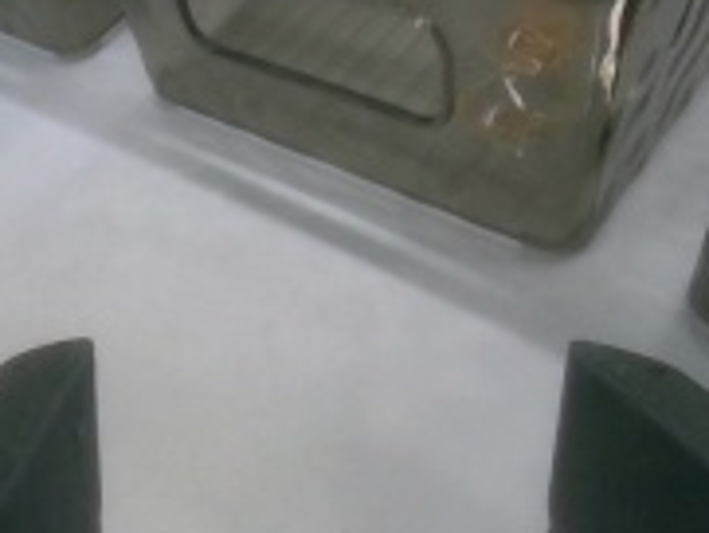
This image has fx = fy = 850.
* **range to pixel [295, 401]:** 8 inches
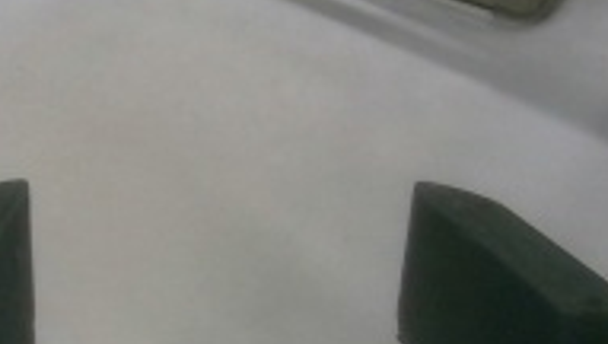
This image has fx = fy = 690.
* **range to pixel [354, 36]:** 9 inches
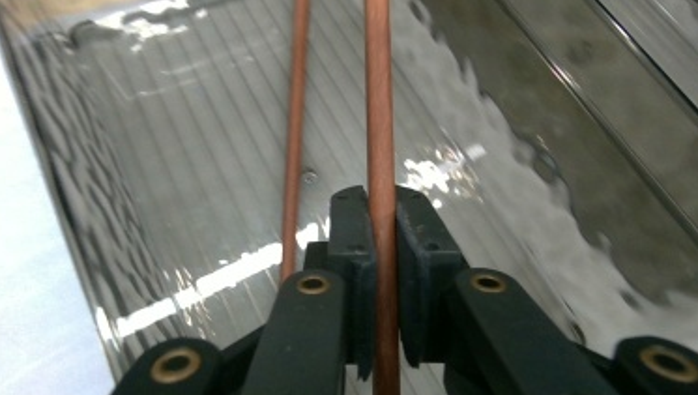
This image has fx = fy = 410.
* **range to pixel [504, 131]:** 7 inches
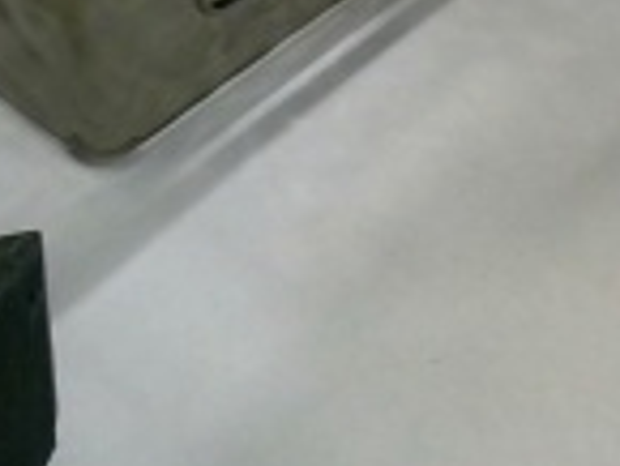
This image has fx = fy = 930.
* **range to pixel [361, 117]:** 10 inches
